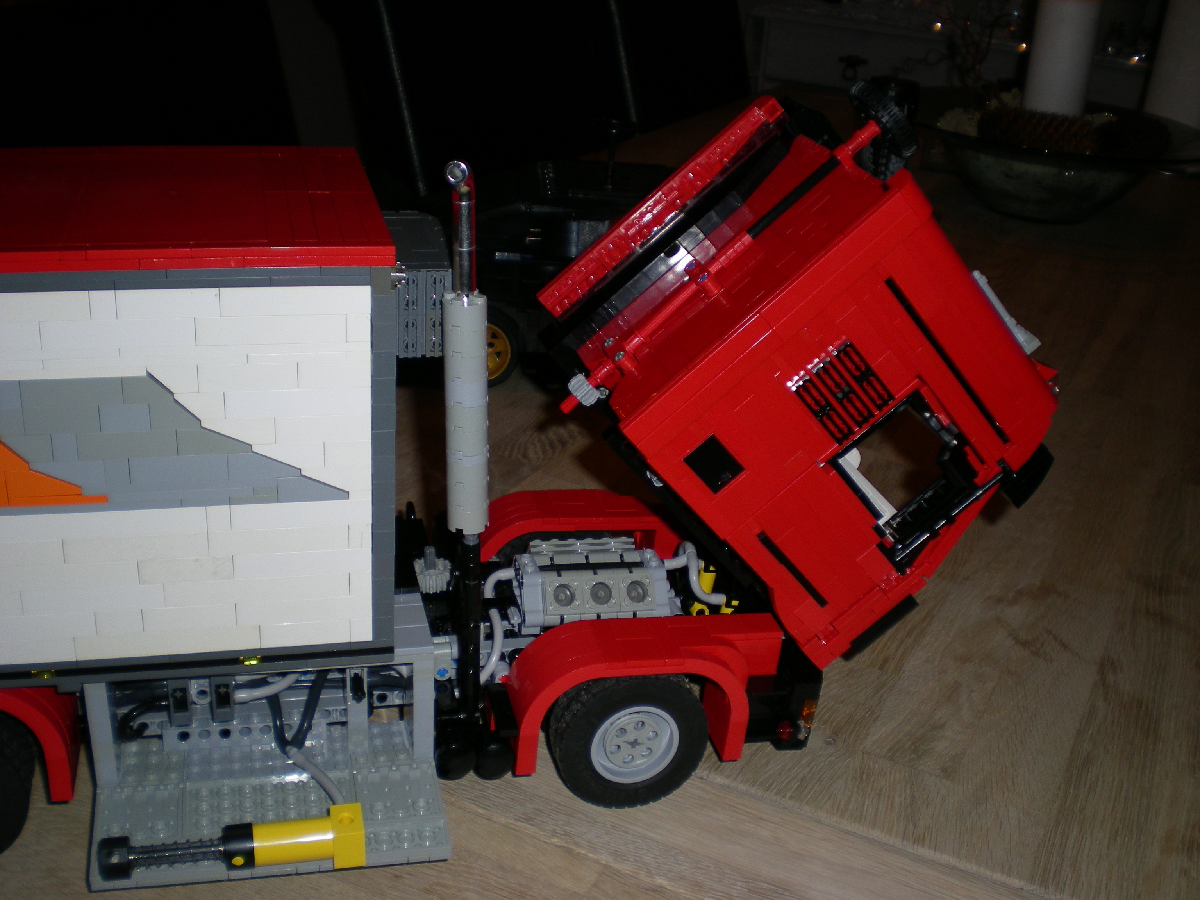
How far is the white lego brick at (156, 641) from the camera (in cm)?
47.1
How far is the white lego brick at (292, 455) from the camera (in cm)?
45.3
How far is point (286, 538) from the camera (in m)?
0.466
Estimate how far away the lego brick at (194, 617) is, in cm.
47.3
